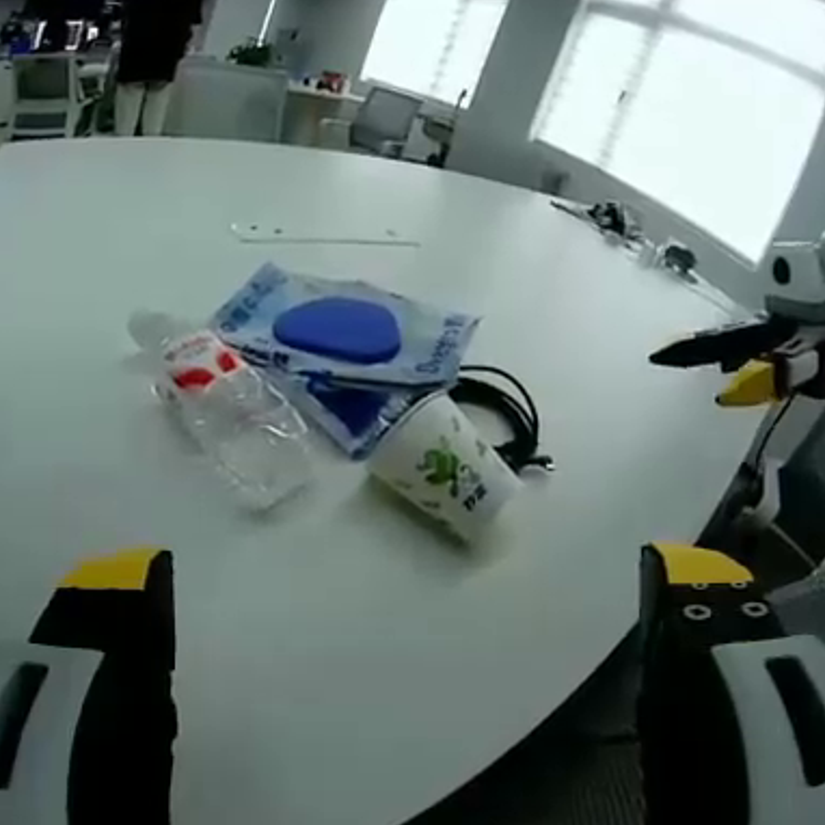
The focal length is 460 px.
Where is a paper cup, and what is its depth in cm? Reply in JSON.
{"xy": [433, 456], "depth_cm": 26.6}
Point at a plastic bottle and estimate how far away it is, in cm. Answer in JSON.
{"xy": [242, 422], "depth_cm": 25.3}
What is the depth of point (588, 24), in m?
2.254
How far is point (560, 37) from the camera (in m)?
2.410
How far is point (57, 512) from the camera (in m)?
0.194
